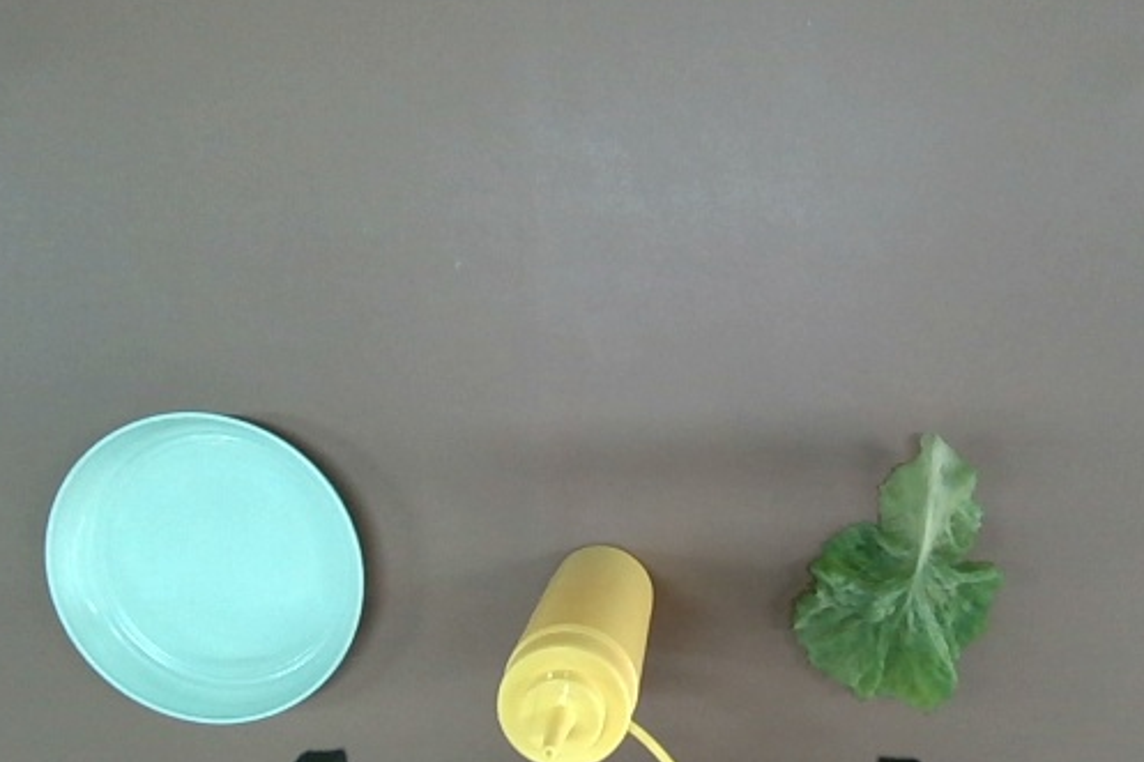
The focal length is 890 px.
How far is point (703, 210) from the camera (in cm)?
52.4
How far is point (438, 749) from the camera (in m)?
0.587
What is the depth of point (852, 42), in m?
0.505
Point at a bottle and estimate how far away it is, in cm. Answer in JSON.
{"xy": [572, 657], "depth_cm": 39.8}
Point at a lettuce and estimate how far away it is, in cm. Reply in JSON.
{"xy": [901, 588], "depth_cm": 54.1}
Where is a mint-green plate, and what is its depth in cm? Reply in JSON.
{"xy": [206, 565], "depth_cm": 56.2}
